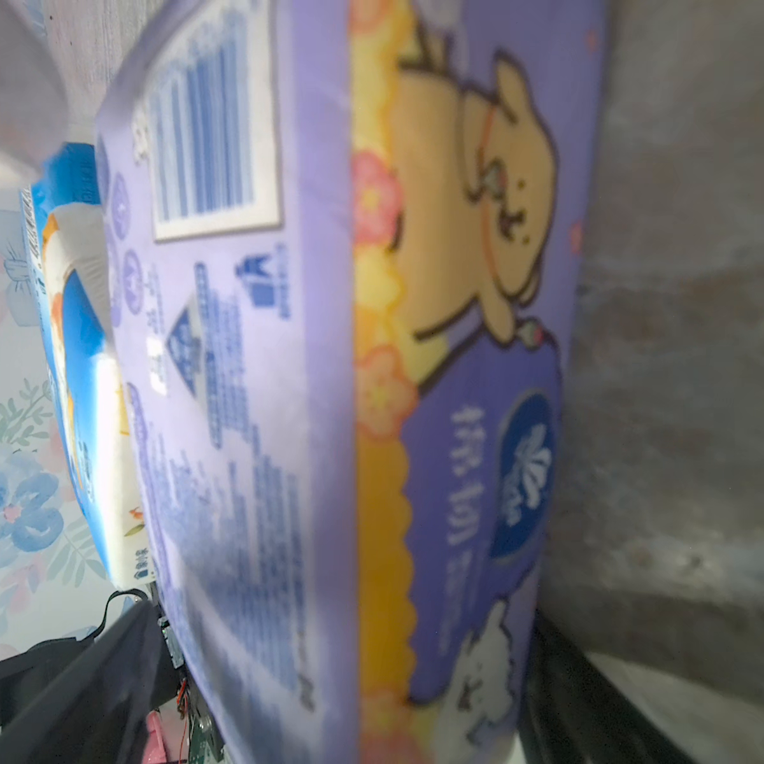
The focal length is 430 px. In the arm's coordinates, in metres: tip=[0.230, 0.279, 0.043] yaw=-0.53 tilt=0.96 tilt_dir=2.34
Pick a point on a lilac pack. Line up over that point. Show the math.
Lilac pack: at (344, 157)
Going straight down, the gripper lands at: (343, 626)
Gap right in the image: about 0.026 m
Gap up in the image: about 0.082 m
Image right, in the arm's axes = (cos(yaw), sin(yaw)) = (cos(-0.53), sin(-0.53)) = (0.863, -0.506)
Image up, in the arm's axes = (-sin(yaw), cos(yaw)) = (0.506, 0.863)
Move = gap right * image right + gap up * image up = 0.026 * (0.863, -0.506) + 0.082 * (0.506, 0.863) = (0.064, 0.058) m
New position = tip + move = (0.230, 0.279) + (0.064, 0.058) = (0.294, 0.337) m
Distance to move = sqrt(0.064^2 + 0.058^2) = 0.086 m
Lined up before the move (within 0.02 m)? 0.086 >= 0.02, so no
